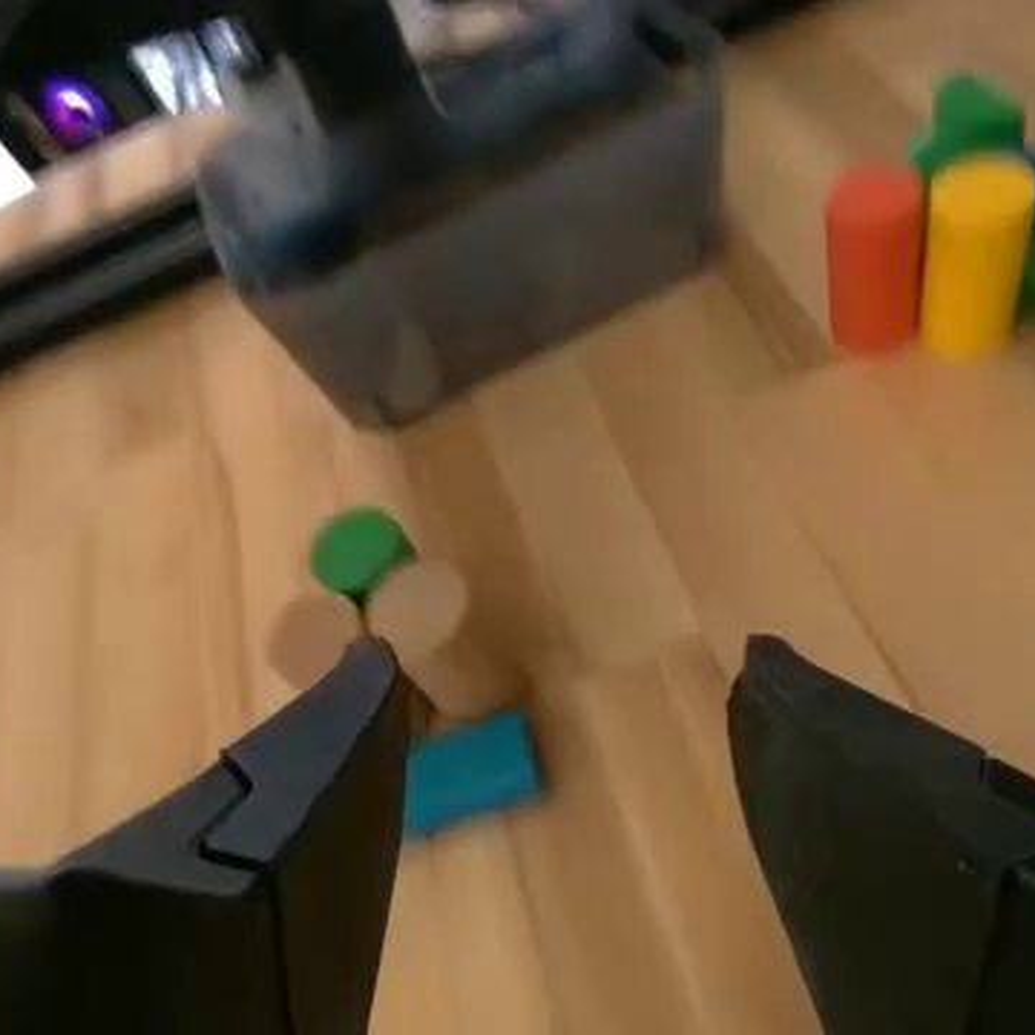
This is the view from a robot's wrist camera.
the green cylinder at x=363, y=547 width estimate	1.2 in.
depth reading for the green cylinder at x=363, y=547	11.7 in.
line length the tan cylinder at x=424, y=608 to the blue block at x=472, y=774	2.0 in.
